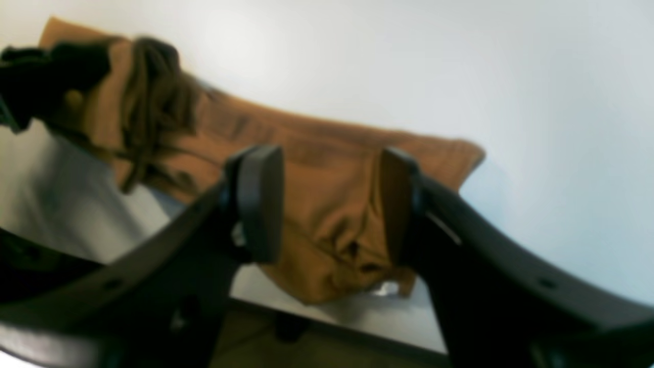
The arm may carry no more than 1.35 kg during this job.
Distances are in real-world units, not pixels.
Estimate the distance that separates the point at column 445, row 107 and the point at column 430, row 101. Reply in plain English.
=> About 12 millimetres apart.
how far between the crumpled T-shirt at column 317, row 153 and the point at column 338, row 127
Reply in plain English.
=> 27 millimetres
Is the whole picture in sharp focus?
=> No, the picture looks soft and blurry.
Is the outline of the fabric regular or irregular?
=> It has an irregular outline, with folds and bunched-up parts.
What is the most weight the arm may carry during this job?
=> The arm may carry at most 1.35 kg.
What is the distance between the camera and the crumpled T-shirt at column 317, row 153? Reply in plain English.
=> Depth: 230 millimetres.
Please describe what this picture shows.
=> A crumpled brown piece of fabric lies on a pale tabletop, with dark gripper fingers in the foreground and another dark gripper at the left.
